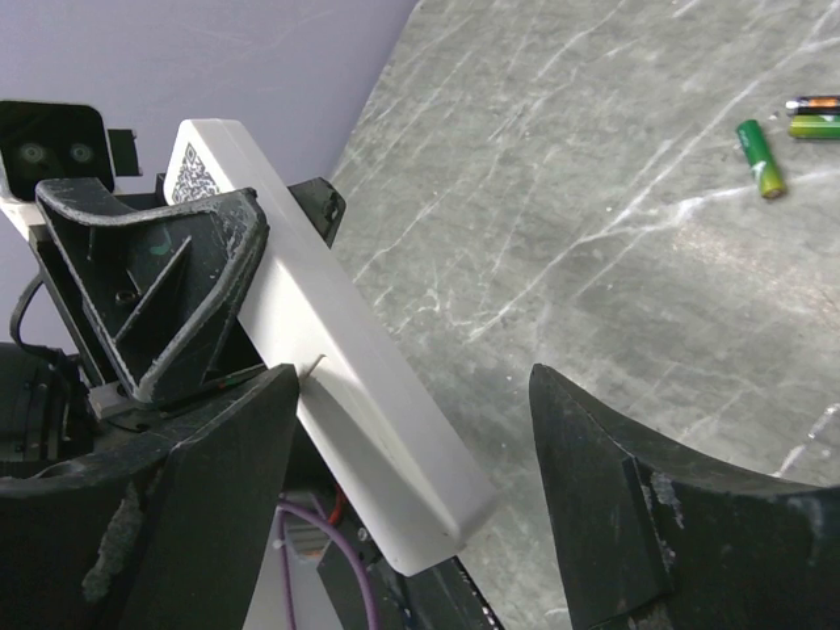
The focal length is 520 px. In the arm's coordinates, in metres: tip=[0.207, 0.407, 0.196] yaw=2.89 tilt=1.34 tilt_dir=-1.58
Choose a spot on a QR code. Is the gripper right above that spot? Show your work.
QR code: pixel (194, 168)
Spot straight below the gripper: (411, 376)
Offset right in the image ≈ -0.038 m
Offset up in the image ≈ 0.063 m
Image right, in the arm's axes = (cos(yaw), sin(yaw)) = (cos(2.89), sin(2.89)) = (-0.969, 0.249)
Image up, in the arm's axes = (-sin(yaw), cos(yaw)) = (-0.249, -0.969)
Move = offset right × image right + offset up × image up = -0.038 × (-0.969, 0.249) + 0.063 × (-0.249, -0.969) = (0.021, -0.071) m
Goal = tip + move = (0.207, 0.407) + (0.021, -0.071) = (0.228, 0.336) m
Distance to move = √(0.021² + (-0.071)²) = 0.074 m
Lined up (within 0.02 m)? 0.074 ≥ 0.02, so no
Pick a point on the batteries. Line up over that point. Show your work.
Batteries: pixel (759, 139)
Spot straight below the gripper: (411, 376)
Offset right in the image ≈ 0.070 m
Offset up in the image ≈ 0.138 m
Image right, in the arm's axes = (cos(yaw), sin(yaw)) = (cos(2.89), sin(2.89)) = (-0.969, 0.249)
Image up, in the arm's axes = (-sin(yaw), cos(yaw)) = (-0.249, -0.969)
Move = offset right × image right + offset up × image up = 0.070 × (-0.969, 0.249) + 0.138 × (-0.249, -0.969) = (-0.102, -0.116) m
Goal = tip + move = (0.207, 0.407) + (-0.102, -0.116) = (0.105, 0.291) m
Distance to move = √((-0.102)² + (-0.116)²) = 0.154 m
Lined up before the move (within 0.02 m)? 0.154 ≥ 0.02, so no
